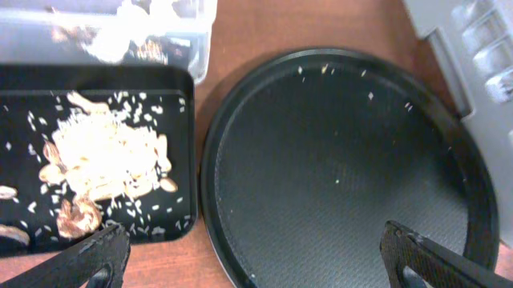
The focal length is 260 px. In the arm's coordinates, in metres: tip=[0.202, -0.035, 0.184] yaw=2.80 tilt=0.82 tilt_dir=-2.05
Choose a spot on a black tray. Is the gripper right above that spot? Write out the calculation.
Black tray: pixel (33, 84)
Spot straight below the gripper: (227, 239)
Gap right in the picture ≈ -0.222 m
Gap up in the picture ≈ 0.157 m
Picture right, in the arm's axes = (cos(yaw), sin(yaw)) = (cos(2.80), sin(2.80)) = (-0.942, 0.335)
Picture up, in the arm's axes = (-sin(yaw), cos(yaw)) = (-0.335, -0.942)
Move = gap right · picture right + gap up · picture up = -0.222 · (-0.942, 0.335) + 0.157 · (-0.335, -0.942) = (0.157, -0.222) m
Target = tip + move = (0.202, -0.035) + (0.157, -0.222) = (0.359, -0.257) m
Distance to move = √(0.157² + (-0.222)²) = 0.272 m
Lined up (within 0.02 m)? 0.272 ≥ 0.02, so no
